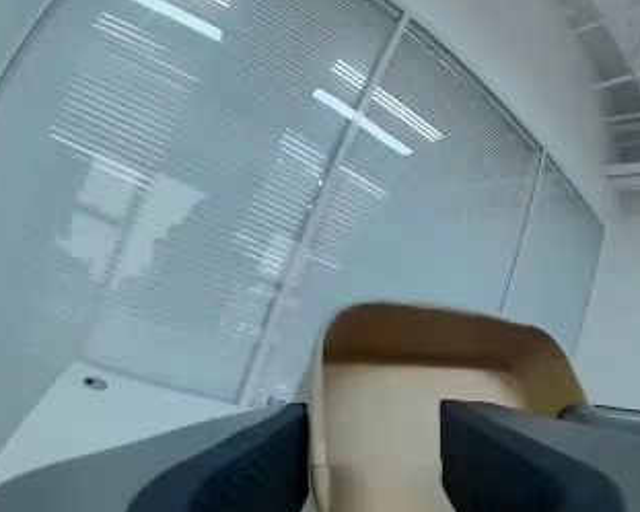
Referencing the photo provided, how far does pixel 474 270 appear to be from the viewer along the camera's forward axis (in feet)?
4.185

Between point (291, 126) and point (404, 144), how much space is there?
1.446 feet

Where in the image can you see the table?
(79, 422)

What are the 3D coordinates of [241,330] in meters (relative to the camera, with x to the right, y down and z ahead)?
(-0.249, 0.233, 0.971)

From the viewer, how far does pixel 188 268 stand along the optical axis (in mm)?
903

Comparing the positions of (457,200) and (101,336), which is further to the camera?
(457,200)

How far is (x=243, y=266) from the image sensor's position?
96.1cm

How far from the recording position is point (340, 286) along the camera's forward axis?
1074mm

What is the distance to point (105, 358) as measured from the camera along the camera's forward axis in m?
0.820

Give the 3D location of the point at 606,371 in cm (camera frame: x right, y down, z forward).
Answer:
(191.4, 80.8, 150.6)

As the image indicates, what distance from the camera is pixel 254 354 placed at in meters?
0.968

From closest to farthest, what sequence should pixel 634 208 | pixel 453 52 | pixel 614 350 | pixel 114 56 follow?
pixel 114 56 < pixel 453 52 < pixel 614 350 < pixel 634 208

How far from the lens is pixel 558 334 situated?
158.5 centimetres

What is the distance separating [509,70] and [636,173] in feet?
4.545

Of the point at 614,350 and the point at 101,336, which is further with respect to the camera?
the point at 614,350

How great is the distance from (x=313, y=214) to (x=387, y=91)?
1.867 feet

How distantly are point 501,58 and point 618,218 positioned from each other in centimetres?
166.5

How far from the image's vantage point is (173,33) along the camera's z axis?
0.812 m
